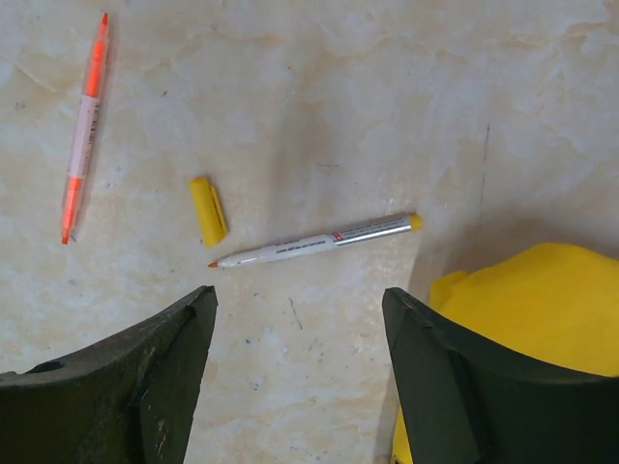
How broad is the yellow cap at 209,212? 1.4 cm
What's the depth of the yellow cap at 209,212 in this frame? 22.8 cm
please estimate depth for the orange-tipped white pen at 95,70 21.1 cm
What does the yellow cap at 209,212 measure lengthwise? 4.0 cm
